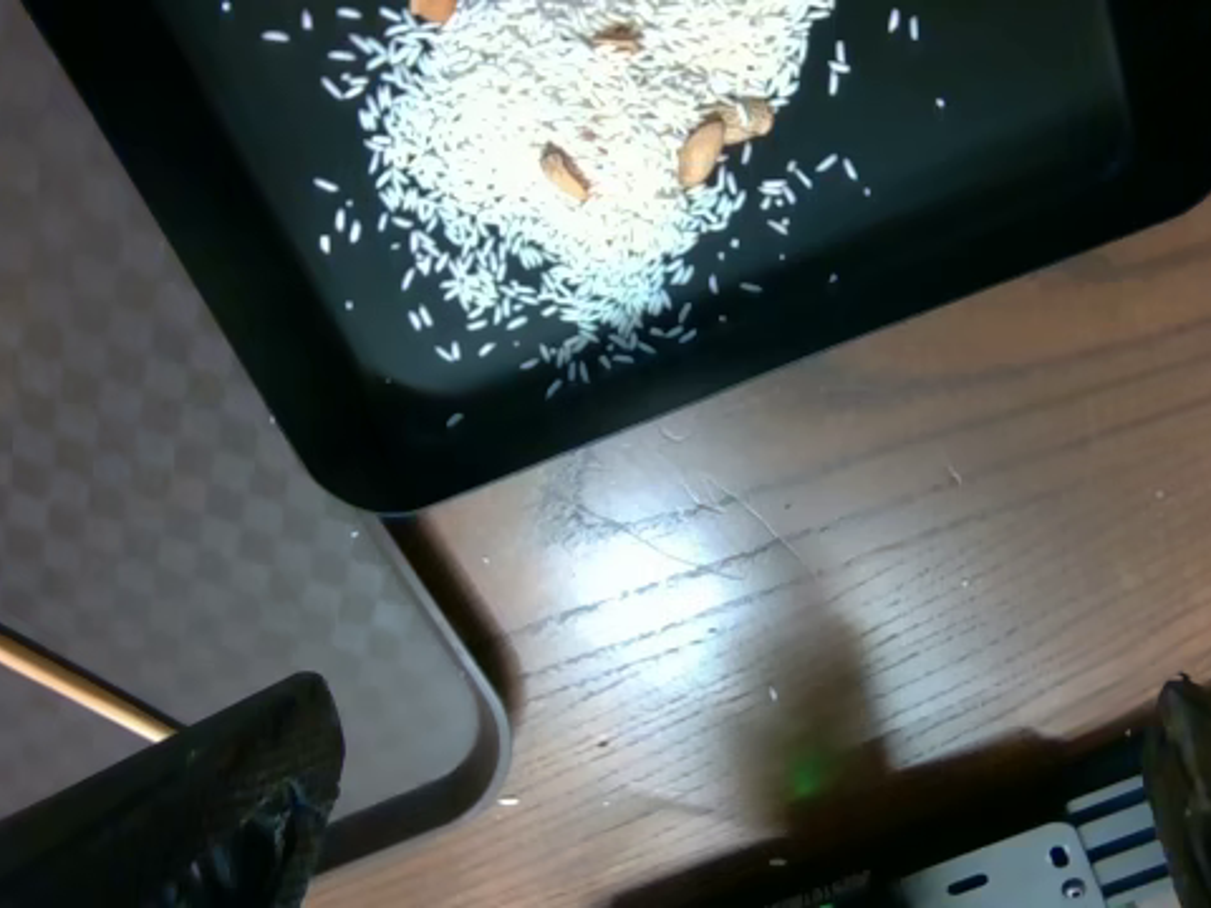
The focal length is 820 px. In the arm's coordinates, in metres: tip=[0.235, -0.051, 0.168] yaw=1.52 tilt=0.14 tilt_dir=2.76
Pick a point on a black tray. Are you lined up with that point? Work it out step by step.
Black tray: pixel (1078, 142)
Going straight down, the gripper lands at: (707, 395)
Offset right in the image: about 0.112 m
Offset up in the image: about 0.080 m
Image right, in the arm's axes = (cos(yaw), sin(yaw)) = (cos(1.52), sin(1.52)) = (0.051, 0.999)
Image up, in the arm's axes = (-sin(yaw), cos(yaw)) = (-0.999, 0.051)
Move = offset right * image right + offset up * image up = 0.112 * (0.051, 0.999) + 0.080 * (-0.999, 0.051) = (-0.074, 0.116) m
New position = tip + move = (0.235, -0.051) + (-0.074, 0.116) = (0.161, 0.065) m
Length of the move = sqrt((-0.074)^2 + 0.116^2) = 0.138 m
Lined up (within 0.02 m)? 0.138 >= 0.02, so no
